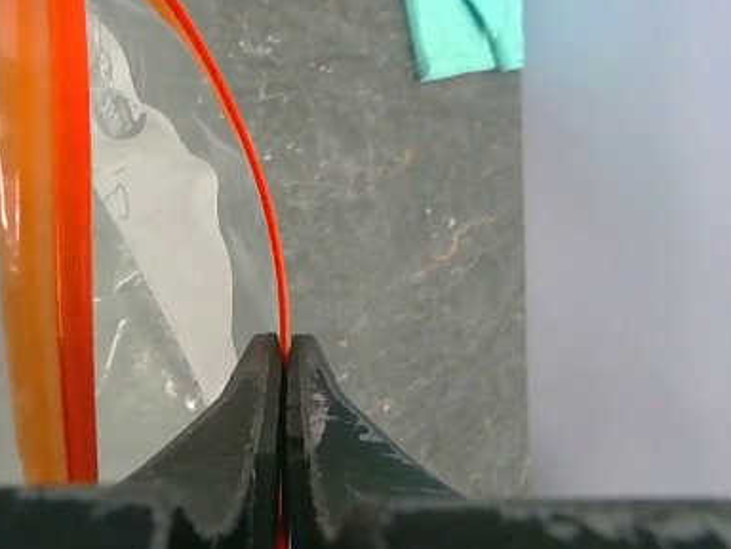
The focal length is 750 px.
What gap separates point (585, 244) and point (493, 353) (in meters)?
0.185

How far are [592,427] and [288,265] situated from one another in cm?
49.4

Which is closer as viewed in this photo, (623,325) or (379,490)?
(379,490)

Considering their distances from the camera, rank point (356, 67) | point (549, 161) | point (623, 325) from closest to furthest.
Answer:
point (356, 67) < point (623, 325) < point (549, 161)

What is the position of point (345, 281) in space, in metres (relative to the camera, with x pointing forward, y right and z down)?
(0.571, -0.016, 0.005)

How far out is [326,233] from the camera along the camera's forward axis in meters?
0.551

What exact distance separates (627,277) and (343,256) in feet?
1.364

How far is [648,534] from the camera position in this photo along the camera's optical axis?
34 mm

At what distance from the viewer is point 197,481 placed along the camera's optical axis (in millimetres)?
79

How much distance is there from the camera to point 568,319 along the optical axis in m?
0.882

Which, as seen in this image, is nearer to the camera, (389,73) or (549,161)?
(389,73)

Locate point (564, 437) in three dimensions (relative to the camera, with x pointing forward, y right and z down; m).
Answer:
(0.873, 0.224, 0.185)

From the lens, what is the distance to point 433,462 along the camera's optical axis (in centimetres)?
67.5

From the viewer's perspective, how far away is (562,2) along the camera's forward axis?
0.914 metres

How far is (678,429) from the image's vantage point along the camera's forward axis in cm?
81.4

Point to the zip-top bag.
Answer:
[160,227]

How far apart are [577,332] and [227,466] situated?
83.1 cm

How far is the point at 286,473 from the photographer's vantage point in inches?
3.63
